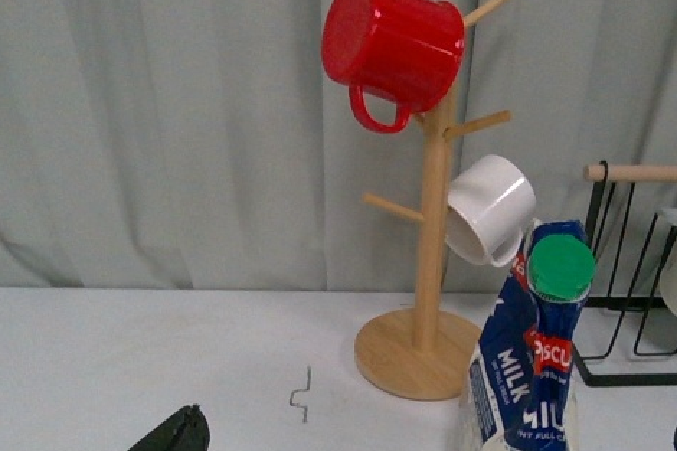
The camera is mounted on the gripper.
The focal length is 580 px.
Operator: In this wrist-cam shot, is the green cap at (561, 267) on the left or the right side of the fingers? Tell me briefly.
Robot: Looks like right.
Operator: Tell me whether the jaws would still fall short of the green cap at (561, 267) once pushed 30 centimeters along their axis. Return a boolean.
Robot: false
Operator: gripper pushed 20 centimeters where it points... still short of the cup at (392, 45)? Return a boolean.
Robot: true
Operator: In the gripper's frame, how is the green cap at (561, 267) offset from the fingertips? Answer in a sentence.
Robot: It's 7.7 centimeters right, 5.5 centimeters down and 16.1 centimeters forward.
